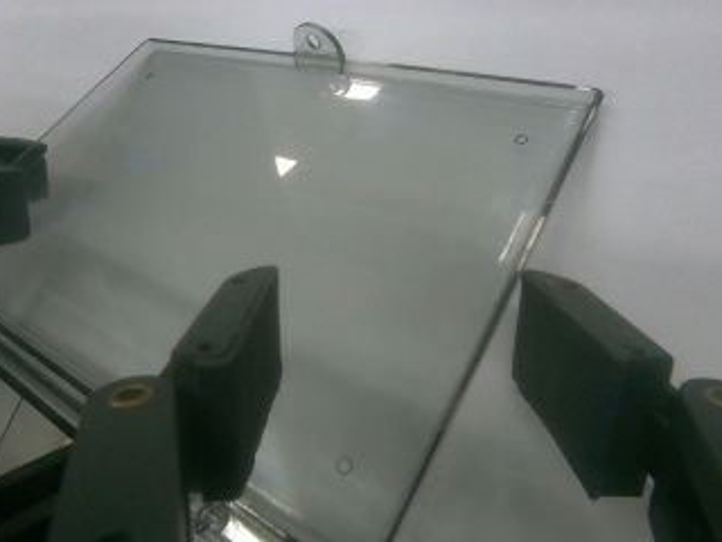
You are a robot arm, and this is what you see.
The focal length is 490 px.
dist the spot at pixel x=666, y=64 to the spot at pixel x=301, y=159? Use centimeters.
=> A string stretched from the spot at pixel x=666, y=64 to the spot at pixel x=301, y=159 would measure 10.6 centimetres.
For this image, determine the depth of the spot at pixel x=529, y=285. Use centimeters.
=> The camera is separated from the spot at pixel x=529, y=285 by 9.0 centimetres.
What distance is the spot at pixel x=666, y=64 from the camera at? Use centimeters.
=> The estimated depth of the spot at pixel x=666, y=64 from the camera is 12.6 centimetres.
What is the distance between the camera and the spot at pixel x=323, y=188? Use centimeters.
=> The distance between the lens and the spot at pixel x=323, y=188 is 15.6 centimetres.
What's the distance to the spot at pixel x=668, y=217 from the camera position? Use centimeters.
=> The spot at pixel x=668, y=217 is at a depth of 11.5 centimetres.
How much farther from the camera is the spot at pixel x=301, y=159 than the spot at pixel x=556, y=506? Use centimeters.
=> Depth-wise, the spot at pixel x=301, y=159 exceeds the spot at pixel x=556, y=506 by 5.7 centimetres.
